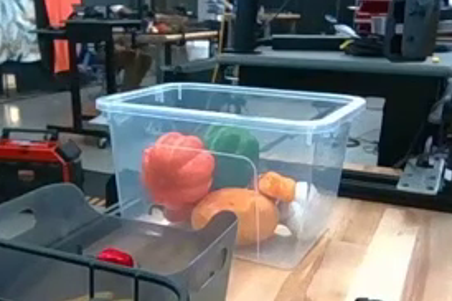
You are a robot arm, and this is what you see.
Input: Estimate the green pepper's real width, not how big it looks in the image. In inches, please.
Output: 1.6 inches.
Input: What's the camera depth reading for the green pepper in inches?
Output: 19.6 inches.
